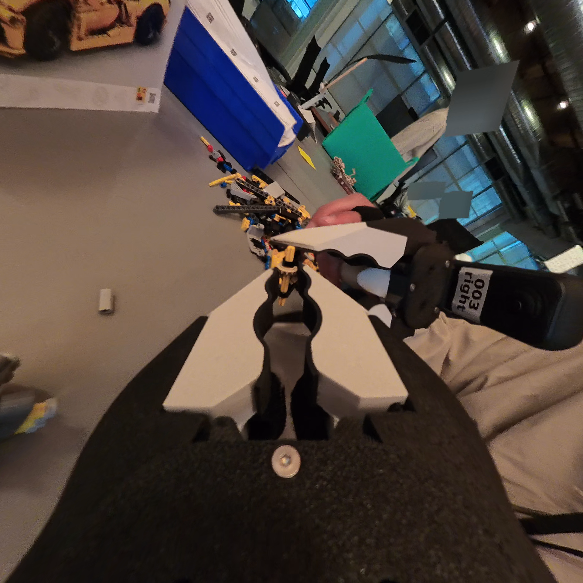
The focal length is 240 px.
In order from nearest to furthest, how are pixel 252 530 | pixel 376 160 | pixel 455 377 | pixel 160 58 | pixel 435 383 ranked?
pixel 252 530 < pixel 435 383 < pixel 160 58 < pixel 455 377 < pixel 376 160

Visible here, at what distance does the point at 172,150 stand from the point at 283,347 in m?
0.29

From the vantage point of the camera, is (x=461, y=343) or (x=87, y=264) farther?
(x=461, y=343)

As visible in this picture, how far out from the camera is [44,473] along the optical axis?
115mm

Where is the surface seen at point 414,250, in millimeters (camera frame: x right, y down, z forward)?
(94, -31, 187)

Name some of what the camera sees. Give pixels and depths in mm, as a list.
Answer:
- blue bin [226, 94]: 376 mm
- small brick assembly [285, 277]: 136 mm

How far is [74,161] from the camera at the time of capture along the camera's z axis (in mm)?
209

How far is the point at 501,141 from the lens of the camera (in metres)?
4.55

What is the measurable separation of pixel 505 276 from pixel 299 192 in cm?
52.5

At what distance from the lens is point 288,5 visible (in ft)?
14.76

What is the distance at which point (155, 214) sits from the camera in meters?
0.24

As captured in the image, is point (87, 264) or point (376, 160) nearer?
point (87, 264)

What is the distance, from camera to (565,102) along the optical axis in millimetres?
3333

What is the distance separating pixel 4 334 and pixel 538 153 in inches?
242.36

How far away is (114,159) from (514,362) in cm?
55.8

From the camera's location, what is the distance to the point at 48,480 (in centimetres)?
11.5

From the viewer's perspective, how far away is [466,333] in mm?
396

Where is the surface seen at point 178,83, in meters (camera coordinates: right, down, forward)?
(-0.177, -0.326, 0.383)
